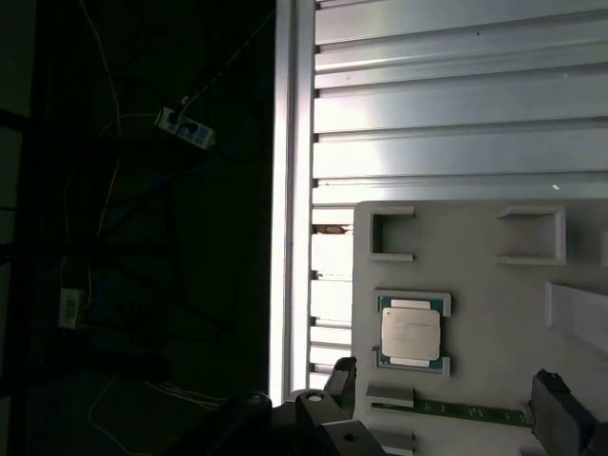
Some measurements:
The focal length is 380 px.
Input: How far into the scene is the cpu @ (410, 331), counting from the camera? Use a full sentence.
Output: In camera coordinates, the cpu @ (410, 331) has a depth of 28.2 centimeters.
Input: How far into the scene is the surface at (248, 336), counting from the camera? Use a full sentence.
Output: In camera coordinates, the surface at (248, 336) has a depth of 112.0 centimeters.
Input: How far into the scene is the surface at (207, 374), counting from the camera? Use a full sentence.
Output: In camera coordinates, the surface at (207, 374) has a depth of 116.1 centimeters.
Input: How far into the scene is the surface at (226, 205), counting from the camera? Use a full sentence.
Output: In camera coordinates, the surface at (226, 205) has a depth of 115.5 centimeters.
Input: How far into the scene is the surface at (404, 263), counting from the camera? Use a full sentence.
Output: In camera coordinates, the surface at (404, 263) has a depth of 29.3 centimeters.
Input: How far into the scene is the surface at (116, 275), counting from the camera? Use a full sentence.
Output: In camera coordinates, the surface at (116, 275) has a depth of 126.7 centimeters.
